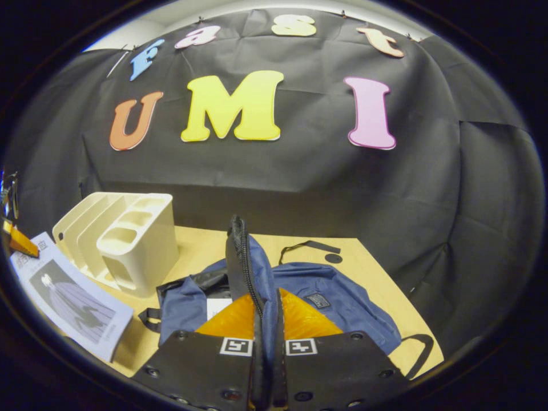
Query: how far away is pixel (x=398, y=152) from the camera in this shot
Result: 502 mm
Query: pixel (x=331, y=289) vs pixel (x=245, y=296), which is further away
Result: pixel (x=331, y=289)
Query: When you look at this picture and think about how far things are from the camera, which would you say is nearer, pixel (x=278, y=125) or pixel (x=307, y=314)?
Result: pixel (x=307, y=314)
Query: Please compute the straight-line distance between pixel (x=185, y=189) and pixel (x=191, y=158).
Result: 128 mm
